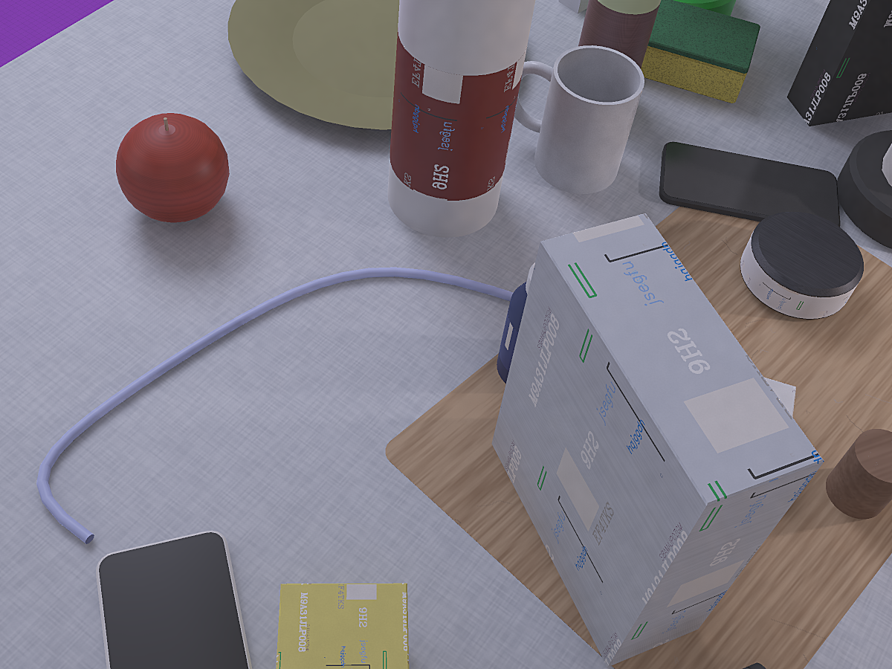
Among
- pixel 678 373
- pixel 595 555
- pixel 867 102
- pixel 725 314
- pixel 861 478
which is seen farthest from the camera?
pixel 867 102

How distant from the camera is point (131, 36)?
0.90 metres

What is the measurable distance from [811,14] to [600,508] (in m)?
0.68

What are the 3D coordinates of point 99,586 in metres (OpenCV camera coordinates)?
(-0.199, 0.145, 0.593)

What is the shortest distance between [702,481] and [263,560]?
0.29 metres

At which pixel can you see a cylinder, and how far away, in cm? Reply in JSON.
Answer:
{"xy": [863, 476], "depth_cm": 64.4}

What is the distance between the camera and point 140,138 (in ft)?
2.38

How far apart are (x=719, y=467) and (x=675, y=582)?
9.1cm

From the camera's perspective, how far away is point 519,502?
659 mm

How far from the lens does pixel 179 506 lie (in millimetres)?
636

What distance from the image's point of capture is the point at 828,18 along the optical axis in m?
0.86

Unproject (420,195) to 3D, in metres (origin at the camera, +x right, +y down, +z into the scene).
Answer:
(-0.019, -0.103, 0.763)

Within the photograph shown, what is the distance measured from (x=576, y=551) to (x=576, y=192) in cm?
34.0

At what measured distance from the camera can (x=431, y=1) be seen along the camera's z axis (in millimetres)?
634

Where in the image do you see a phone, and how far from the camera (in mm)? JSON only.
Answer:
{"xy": [744, 184], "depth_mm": 846}

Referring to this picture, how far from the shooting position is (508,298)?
0.76 metres

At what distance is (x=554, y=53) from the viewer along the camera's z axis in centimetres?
94.2

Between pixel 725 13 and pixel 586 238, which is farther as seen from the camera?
pixel 725 13
